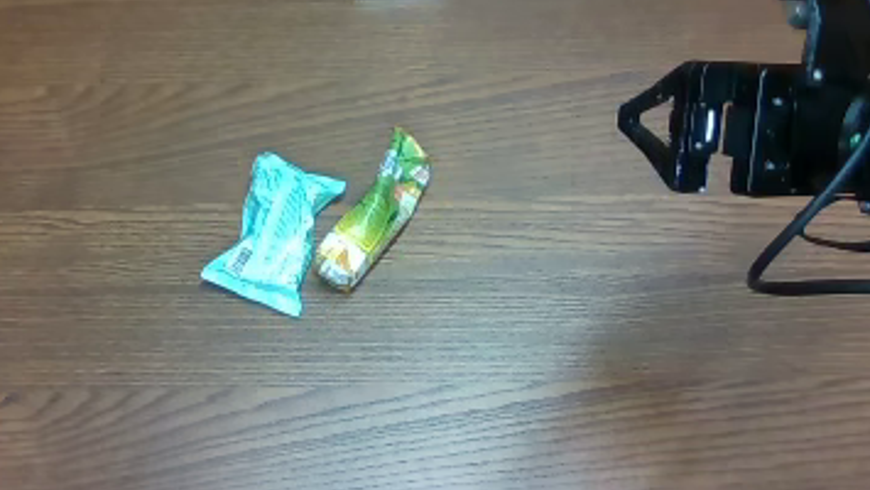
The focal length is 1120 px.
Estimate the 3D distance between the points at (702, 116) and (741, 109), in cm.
1.9
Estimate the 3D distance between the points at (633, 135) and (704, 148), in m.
0.060
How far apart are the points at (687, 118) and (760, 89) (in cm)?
3.7
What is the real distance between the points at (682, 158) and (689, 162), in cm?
0.6
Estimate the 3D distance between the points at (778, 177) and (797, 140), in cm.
2.1
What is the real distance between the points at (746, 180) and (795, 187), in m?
0.035
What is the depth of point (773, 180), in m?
0.565
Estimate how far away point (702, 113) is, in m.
0.563
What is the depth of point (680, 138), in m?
0.568
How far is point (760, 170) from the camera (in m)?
0.560
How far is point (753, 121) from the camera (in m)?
0.552
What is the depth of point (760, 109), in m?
0.552
